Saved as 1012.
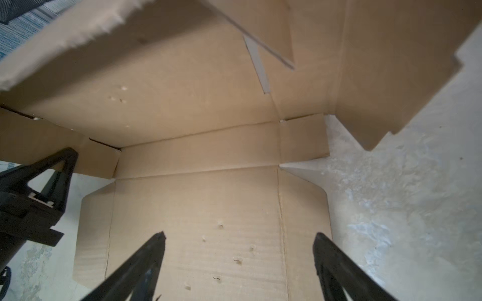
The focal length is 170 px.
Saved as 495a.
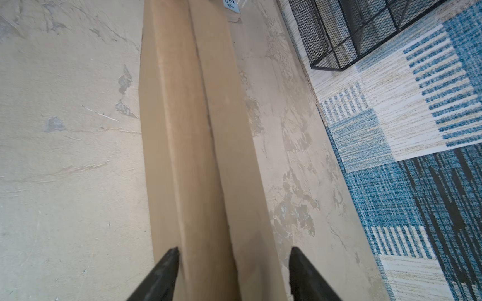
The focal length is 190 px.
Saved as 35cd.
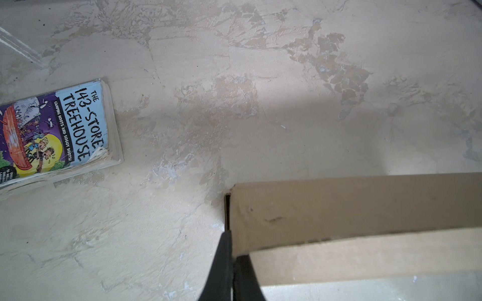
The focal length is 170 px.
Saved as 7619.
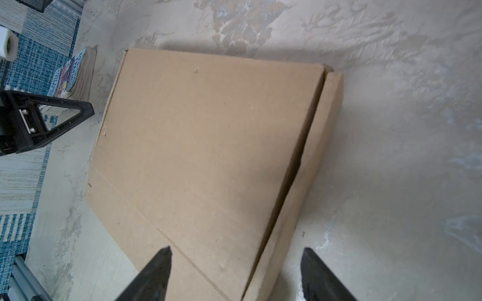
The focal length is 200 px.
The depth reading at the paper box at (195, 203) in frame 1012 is 223 mm.
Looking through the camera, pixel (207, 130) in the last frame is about 170 mm away.
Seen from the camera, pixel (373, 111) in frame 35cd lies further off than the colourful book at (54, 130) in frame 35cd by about 69 mm.
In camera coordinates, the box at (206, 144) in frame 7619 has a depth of 168 mm.
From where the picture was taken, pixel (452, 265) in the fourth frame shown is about 123 mm away.
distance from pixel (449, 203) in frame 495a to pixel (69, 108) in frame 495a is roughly 661 mm
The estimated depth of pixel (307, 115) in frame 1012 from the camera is 190 mm.
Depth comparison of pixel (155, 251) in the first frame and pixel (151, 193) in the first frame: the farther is pixel (151, 193) in the first frame.
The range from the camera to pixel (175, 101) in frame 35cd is 290 mm.
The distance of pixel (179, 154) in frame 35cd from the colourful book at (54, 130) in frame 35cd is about 176 mm.
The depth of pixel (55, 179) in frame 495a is 185 mm.
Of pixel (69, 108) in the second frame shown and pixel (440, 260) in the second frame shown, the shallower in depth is pixel (69, 108) in the second frame shown.
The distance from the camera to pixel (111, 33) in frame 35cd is 308 mm.
